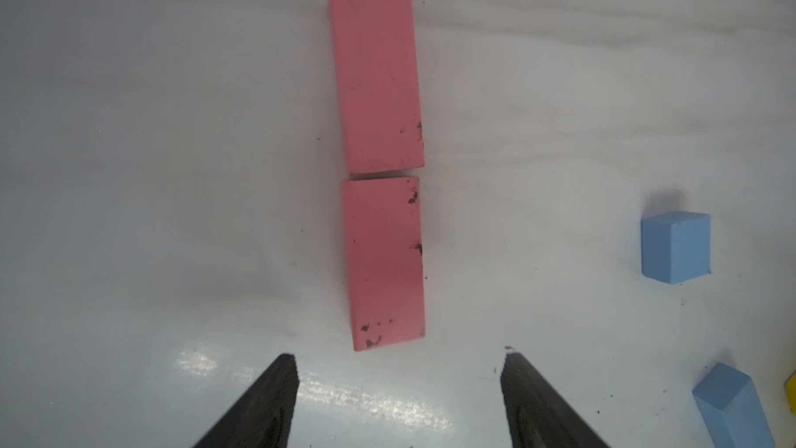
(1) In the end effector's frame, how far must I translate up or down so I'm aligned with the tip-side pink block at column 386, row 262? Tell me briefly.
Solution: You'd move 2.1 cm up.
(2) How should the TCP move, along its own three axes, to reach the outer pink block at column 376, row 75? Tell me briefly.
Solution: It's 0.9 cm left, 7.9 cm up and 4.7 cm forward.
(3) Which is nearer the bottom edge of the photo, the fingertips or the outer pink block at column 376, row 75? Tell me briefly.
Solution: The fingertips are closer to the bottom edge than the outer pink block at column 376, row 75.
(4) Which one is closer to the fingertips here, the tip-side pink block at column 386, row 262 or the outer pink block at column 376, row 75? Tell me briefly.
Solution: The nearer one: the tip-side pink block.
